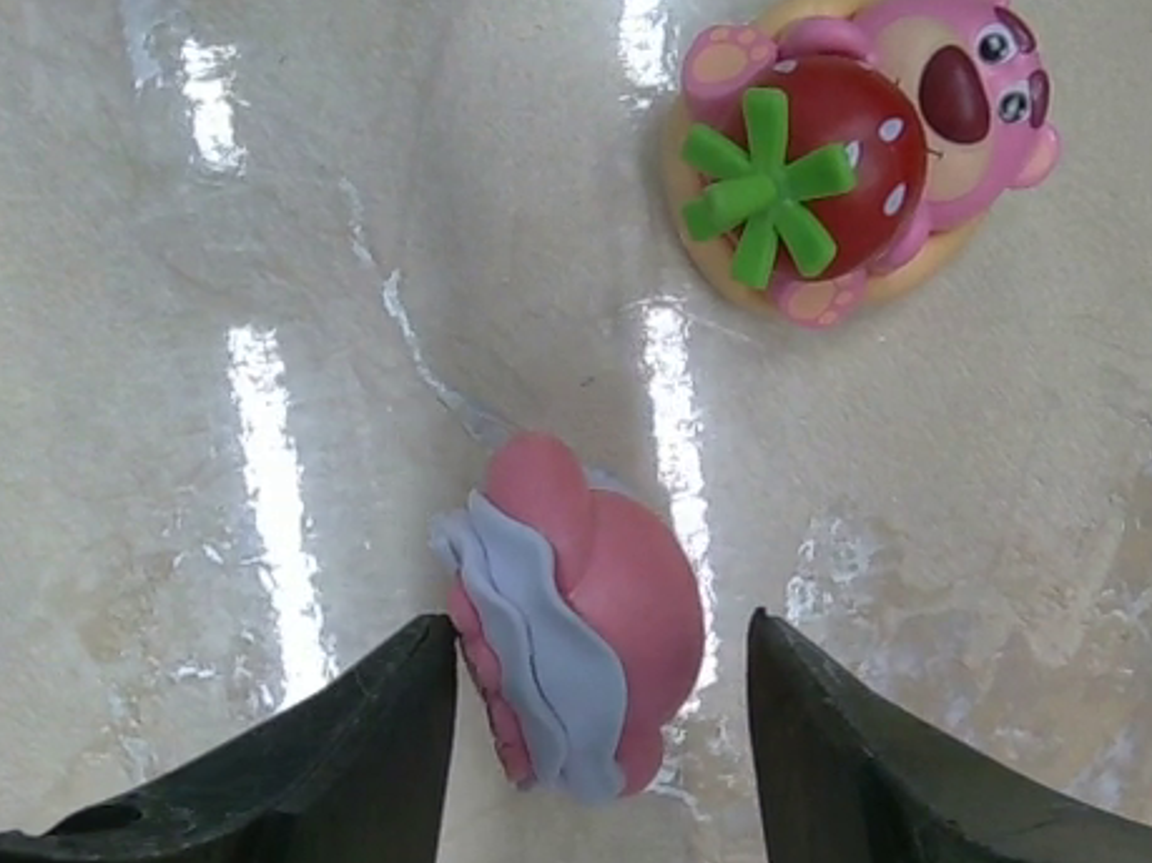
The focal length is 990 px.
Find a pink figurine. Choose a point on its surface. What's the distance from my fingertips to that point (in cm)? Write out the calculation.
Where the fingertips would meet: pixel (597, 636), depth ≈ 14.9 cm
Pink figurine: pixel (573, 603), depth ≈ 13.2 cm
Ahead = object depth - fingertip depth = 13.2 - 14.9 = -1.7 cm
Right of the fingertips ≈ -0.3 cm
Down from the fingertips ≈ -0.6 cm
Straight-line distance = √(ahead² + right² + down²) = √((-1.7)² + (-0.3)² + (-0.6)²) = 1.8 cm
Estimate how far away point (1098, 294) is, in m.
0.192
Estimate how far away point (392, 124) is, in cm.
17.3
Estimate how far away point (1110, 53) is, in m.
0.183
